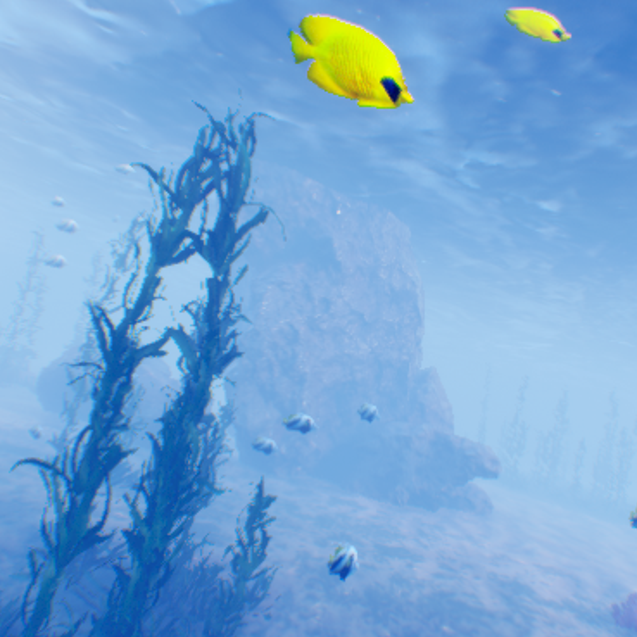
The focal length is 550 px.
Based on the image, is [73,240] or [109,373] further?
[73,240]

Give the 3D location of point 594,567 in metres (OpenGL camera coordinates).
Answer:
(9.36, -8.41, -17.40)

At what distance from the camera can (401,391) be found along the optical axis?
2572 centimetres

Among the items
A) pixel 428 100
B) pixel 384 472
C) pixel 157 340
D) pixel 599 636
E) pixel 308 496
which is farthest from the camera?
pixel 384 472

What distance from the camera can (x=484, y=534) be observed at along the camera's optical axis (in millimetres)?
19030

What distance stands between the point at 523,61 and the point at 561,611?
43.8ft

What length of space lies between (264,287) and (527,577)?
1483 centimetres

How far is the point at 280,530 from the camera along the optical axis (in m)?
14.8

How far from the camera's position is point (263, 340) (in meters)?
22.6

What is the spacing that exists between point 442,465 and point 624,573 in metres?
7.45

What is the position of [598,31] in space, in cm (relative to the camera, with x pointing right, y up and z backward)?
(615, 629, -1131)

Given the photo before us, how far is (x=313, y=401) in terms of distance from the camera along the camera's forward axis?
22.9 metres

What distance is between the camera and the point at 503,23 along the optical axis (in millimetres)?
12035

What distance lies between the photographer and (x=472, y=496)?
2320cm

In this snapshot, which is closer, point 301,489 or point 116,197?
point 301,489

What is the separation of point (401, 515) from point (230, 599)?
11.0 meters

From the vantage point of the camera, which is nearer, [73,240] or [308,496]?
[308,496]

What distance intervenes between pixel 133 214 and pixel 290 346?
2595 cm

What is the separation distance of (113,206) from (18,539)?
34797mm

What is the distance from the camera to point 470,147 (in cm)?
1810

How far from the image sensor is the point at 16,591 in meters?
10.2

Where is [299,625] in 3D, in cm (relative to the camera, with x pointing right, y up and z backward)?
(-28, -578, -1055)

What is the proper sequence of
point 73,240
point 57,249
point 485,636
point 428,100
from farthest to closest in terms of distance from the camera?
1. point 57,249
2. point 73,240
3. point 428,100
4. point 485,636
